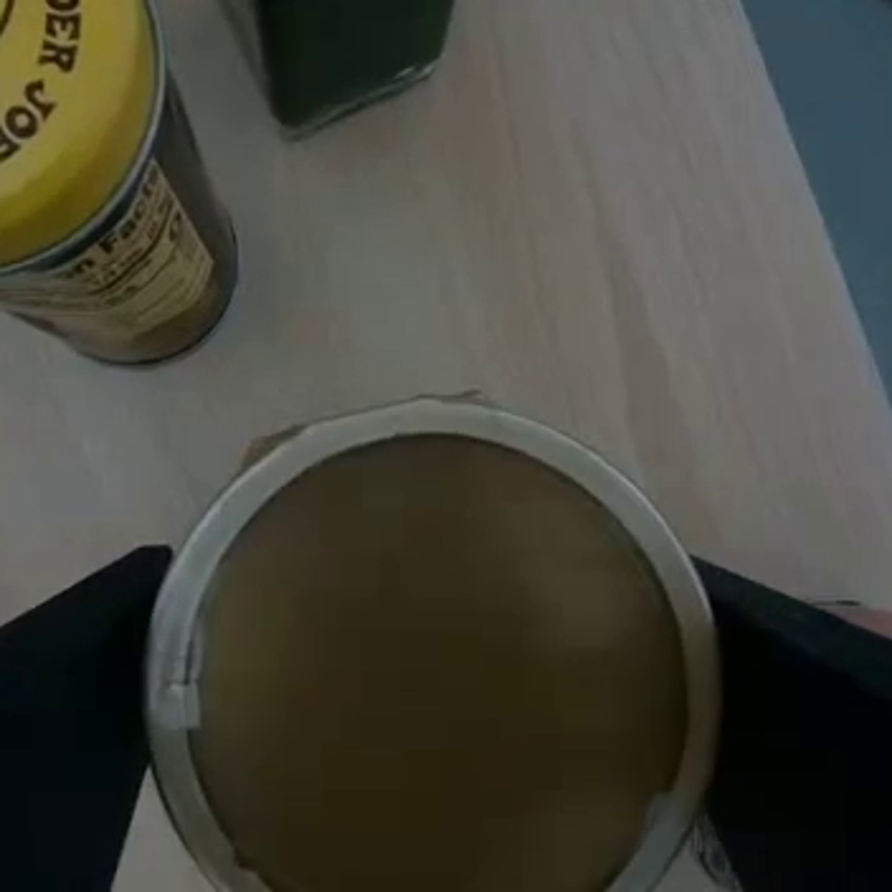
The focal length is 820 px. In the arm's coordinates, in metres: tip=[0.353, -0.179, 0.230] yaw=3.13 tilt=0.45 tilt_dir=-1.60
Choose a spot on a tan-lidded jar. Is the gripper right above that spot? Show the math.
Tan-lidded jar: at (426, 649)
Going straight down, the gripper lands at: (408, 579)
Gap right in the image ≈ -0.001 m
Gap up in the image ≈ -0.005 m
Image right, in the arm's axes = (cos(yaw), sin(yaw)) = (cos(3.13), sin(3.13)) = (-1.000, 0.012)
Image up, in the arm's axes = (-sin(yaw), cos(yaw)) = (-0.012, -1.000)
Move = gap right × image right + gap up × image up = -0.001 × (-1.000, 0.012) + (-0.005) × (-0.012, -1.000) = (0.001, 0.005) m
Goal = tip + move = (0.353, -0.179) + (0.001, 0.005) = (0.354, -0.174) m
Length of the move = √(0.001² + 0.005²) = 0.005 m
Lined up (within 0.02 m)? 0.005 < 0.02, so yes
